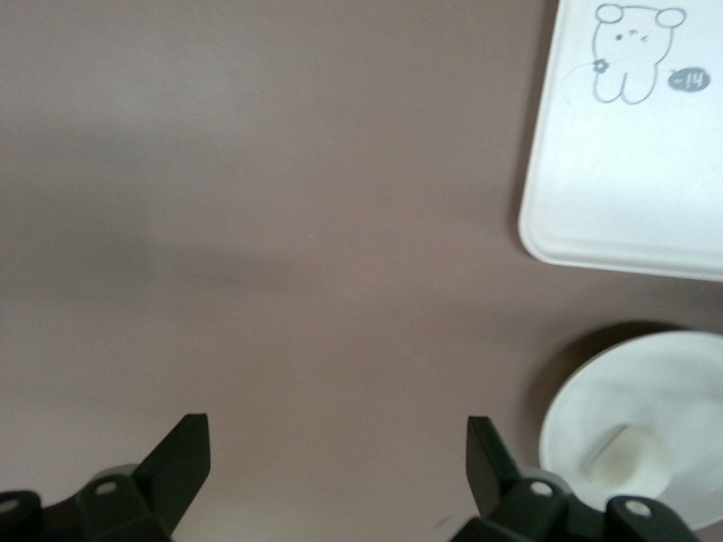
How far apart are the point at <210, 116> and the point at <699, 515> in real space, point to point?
~53.8 centimeters

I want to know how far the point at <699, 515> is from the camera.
~38.7 centimeters

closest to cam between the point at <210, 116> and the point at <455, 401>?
the point at <210, 116>

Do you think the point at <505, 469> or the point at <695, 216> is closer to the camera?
the point at <505, 469>

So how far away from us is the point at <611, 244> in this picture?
~34.0 centimeters

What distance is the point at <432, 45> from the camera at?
~31.5 centimeters

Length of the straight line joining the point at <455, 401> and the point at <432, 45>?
~29.3 centimeters

